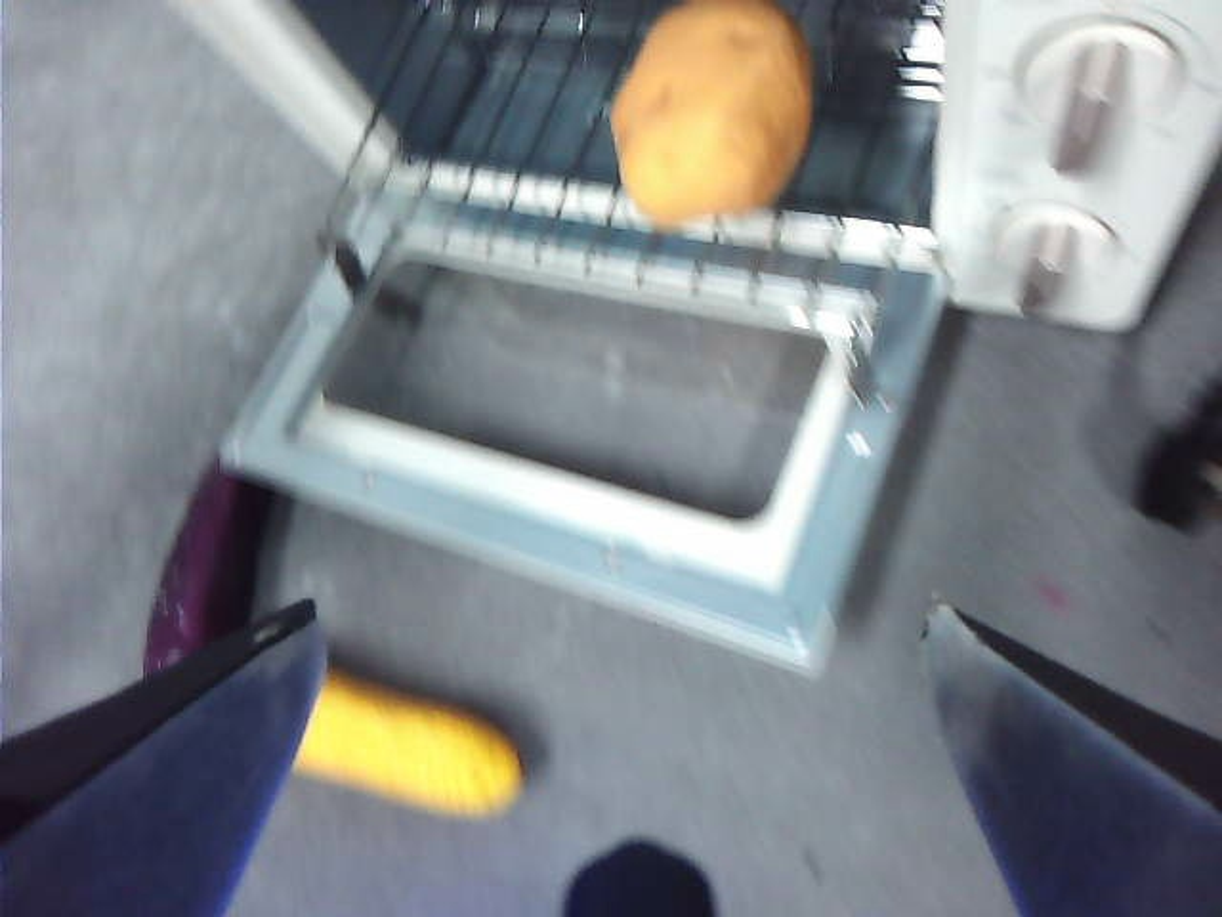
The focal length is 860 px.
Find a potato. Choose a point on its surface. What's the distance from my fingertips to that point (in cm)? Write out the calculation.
Where the fingertips would meet: pixel (625, 621), depth ≈ 13.4 cm
Potato: pixel (715, 106), depth ≈ 27.4 cm
Forward = object depth − fingertip depth = 27.4 − 13.4 = 14.0 cm
Right of the fingertips ≈ 2.8 cm
Down from the fingertips ≈ -13.7 cm
Total distance = √(forward² + right² + down²) = √(14.0² + 2.8² + (-13.7)²) = 19.8 cm
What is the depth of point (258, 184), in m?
0.534
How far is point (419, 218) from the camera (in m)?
0.455
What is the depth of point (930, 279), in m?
0.343
